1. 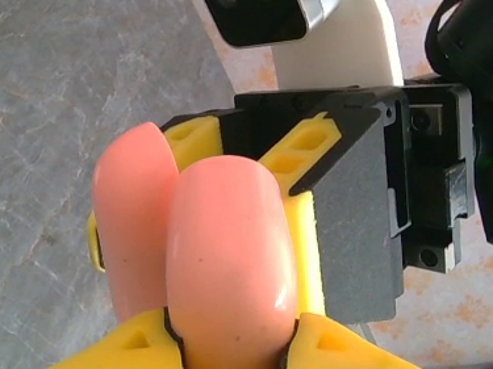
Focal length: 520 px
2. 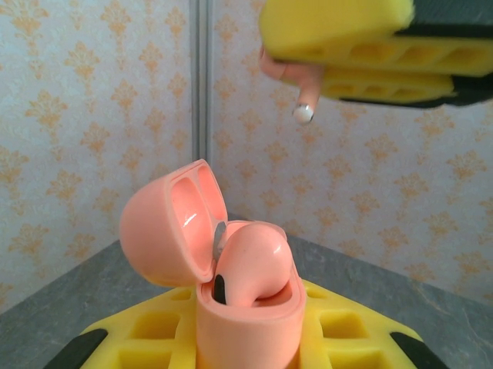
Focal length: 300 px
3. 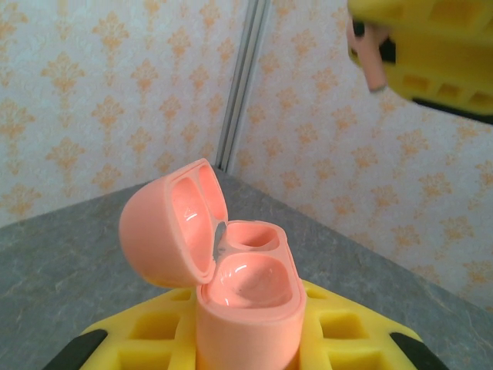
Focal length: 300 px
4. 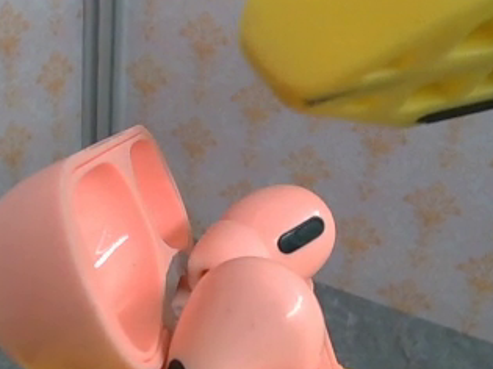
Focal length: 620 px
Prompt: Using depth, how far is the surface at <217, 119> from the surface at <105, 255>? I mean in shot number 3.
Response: 0.446 m

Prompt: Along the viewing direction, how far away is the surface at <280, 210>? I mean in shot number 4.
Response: 0.079 m

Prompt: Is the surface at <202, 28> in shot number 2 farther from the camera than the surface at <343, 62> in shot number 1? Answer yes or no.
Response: Yes

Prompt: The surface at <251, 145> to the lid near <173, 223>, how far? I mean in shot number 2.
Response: 0.676 m

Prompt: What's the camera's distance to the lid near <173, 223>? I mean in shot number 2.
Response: 0.047 m

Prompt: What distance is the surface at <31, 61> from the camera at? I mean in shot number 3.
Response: 0.386 m

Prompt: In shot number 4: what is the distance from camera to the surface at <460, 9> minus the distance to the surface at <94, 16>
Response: -0.624 m

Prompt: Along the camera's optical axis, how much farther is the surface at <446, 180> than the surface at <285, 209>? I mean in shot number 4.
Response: 0.561 m

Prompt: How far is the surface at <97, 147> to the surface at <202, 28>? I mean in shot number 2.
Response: 0.333 m

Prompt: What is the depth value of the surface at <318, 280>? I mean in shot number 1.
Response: 0.122 m

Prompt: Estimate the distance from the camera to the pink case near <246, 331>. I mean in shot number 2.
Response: 0.049 m

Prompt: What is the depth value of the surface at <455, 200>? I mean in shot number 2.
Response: 0.548 m

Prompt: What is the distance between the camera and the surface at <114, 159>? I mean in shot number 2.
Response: 0.567 m

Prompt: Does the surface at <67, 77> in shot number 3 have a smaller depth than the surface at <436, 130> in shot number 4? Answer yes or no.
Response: Yes

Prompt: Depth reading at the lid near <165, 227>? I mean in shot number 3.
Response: 0.058 m

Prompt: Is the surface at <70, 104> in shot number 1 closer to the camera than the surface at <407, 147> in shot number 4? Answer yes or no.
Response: Yes

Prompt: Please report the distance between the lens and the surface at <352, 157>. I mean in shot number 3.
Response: 0.661 m

